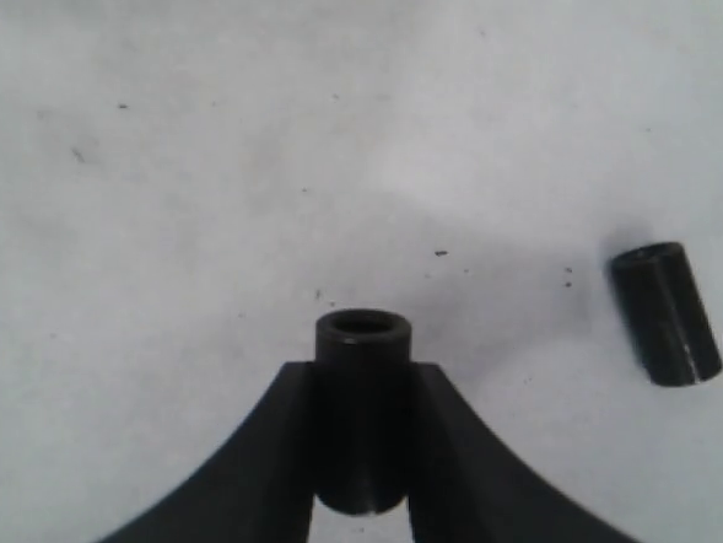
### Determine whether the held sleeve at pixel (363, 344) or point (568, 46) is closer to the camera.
Closer: the held sleeve at pixel (363, 344)

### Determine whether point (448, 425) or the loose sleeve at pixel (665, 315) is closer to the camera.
Closer: point (448, 425)

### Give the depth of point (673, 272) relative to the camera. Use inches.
Maybe 6.5 in.

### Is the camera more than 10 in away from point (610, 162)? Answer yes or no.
No.

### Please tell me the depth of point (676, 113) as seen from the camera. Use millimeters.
Close to 184 mm.

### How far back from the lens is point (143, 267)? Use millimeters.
Depth: 150 mm.

